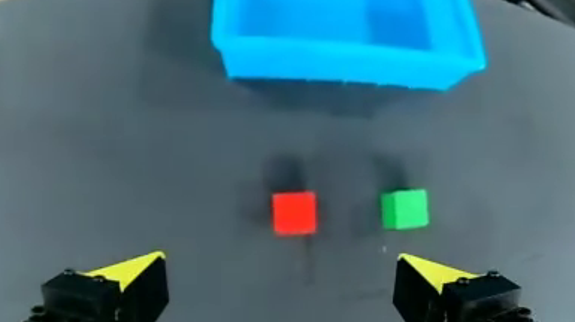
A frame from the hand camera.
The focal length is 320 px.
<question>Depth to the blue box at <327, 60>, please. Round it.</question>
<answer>10 in</answer>
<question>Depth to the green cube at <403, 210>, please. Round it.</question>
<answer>9 in</answer>
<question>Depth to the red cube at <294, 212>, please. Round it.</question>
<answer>9 in</answer>
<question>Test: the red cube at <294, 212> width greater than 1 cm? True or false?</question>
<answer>true</answer>
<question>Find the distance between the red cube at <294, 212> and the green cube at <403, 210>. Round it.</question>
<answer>3 in</answer>
